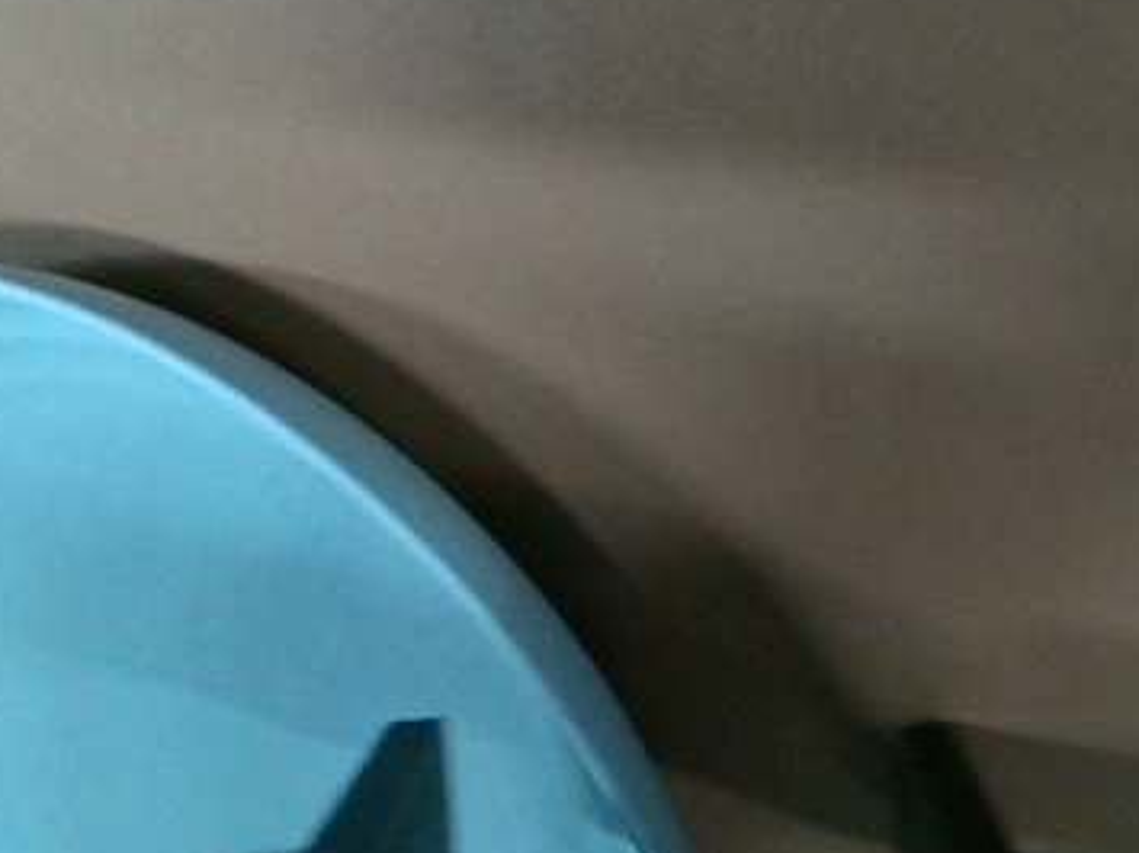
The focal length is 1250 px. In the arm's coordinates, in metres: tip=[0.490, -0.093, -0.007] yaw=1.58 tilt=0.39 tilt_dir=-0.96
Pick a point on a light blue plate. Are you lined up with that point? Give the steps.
Light blue plate: at (88, 598)
Going straight down, the gripper lands at: (678, 759)
Error right in the image: about -0.098 m
Error up in the image: about 0.006 m
Image right, in the arm's axes = (cos(yaw), sin(yaw)) = (cos(1.58), sin(1.58)) = (-0.009, 1.000)
Image up, in the arm's axes = (-sin(yaw), cos(yaw)) = (-1.000, -0.009)
Move = error right * image right + error up * image up = -0.098 * (-0.009, 1.000) + 0.006 * (-1.000, -0.009) = (-0.005, -0.098) m
New position = tip + move = (0.490, -0.093) + (-0.005, -0.098) = (0.485, -0.191) m
Distance to move = sqrt((-0.005)^2 + (-0.098)^2) = 0.098 m
Lined up (within 0.02 m)? 0.098 >= 0.02, so no
